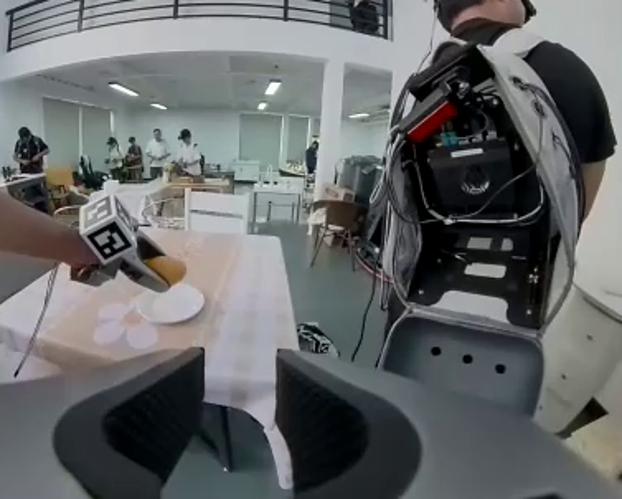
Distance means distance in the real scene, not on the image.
point <282, 162> to point <63, 347> straight line: 5.29 m
farther of point <63, 347> and point <99, 40>: Point <99, 40>
point <119, 85> distance from lens: 3.17 m
camera depth of point <236, 4>: 2.34 m
